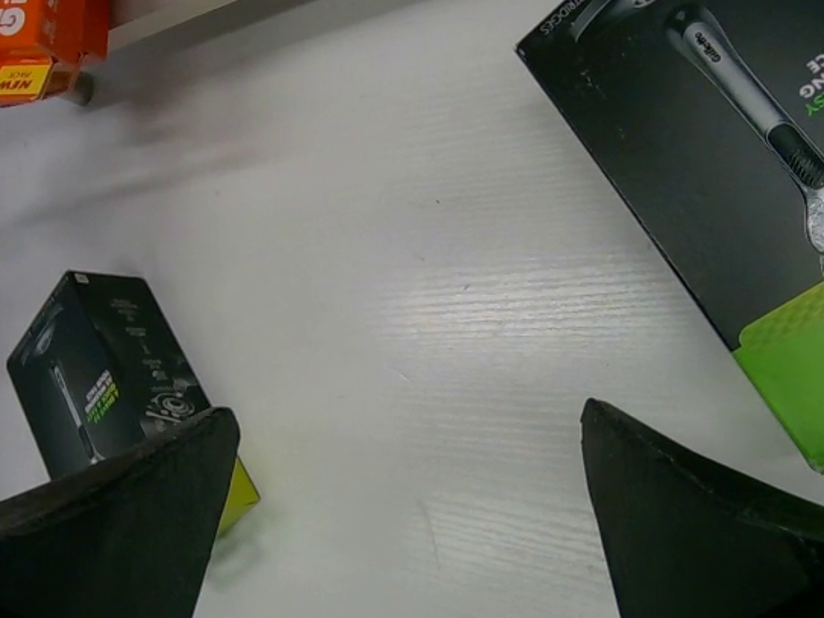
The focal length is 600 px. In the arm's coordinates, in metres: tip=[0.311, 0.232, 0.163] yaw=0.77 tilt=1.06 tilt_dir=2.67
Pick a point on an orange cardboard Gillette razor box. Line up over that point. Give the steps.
Orange cardboard Gillette razor box: pixel (18, 32)
Where the gripper would land: (575, 409)
Error right in the picture ≈ -0.224 m
Error up in the picture ≈ 0.184 m
Picture right, in the arm's axes = (cos(yaw), sin(yaw)) = (cos(0.77), sin(0.77)) = (0.718, 0.696)
Picture up, in the arm's axes = (-sin(yaw), cos(yaw)) = (-0.696, 0.718)
Move = error right × picture right + error up × picture up = -0.224 × (0.718, 0.696) + 0.184 × (-0.696, 0.718) = (-0.289, -0.024) m
Goal = tip + move = (0.311, 0.232) + (-0.289, -0.024) = (0.022, 0.208) m
Distance to move = √((-0.289)² + (-0.024)²) = 0.290 m
Lined up before moving (within 0.02 m)? 0.290 ≥ 0.02, so no
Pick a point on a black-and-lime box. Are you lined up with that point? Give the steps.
Black-and-lime box: pixel (739, 102)
Where the gripper would land: (575, 409)
Error right in the picture ≈ 0.076 m
Error up in the picture ≈ 0.097 m
Picture right, in the arm's axes = (cos(yaw), sin(yaw)) = (cos(0.77), sin(0.77)) = (0.718, 0.696)
Picture up, in the arm's axes = (-sin(yaw), cos(yaw)) = (-0.696, 0.718)
Move = error right × picture right + error up × picture up = 0.076 × (0.718, 0.696) + 0.097 × (-0.696, 0.718) = (-0.013, 0.123) m
Goal = tip + move = (0.311, 0.232) + (-0.013, 0.123) = (0.298, 0.355) m
Distance to move = √((-0.013)² + 0.123²) = 0.124 m
Lined up (within 0.02 m)? 0.124 ≥ 0.02, so no
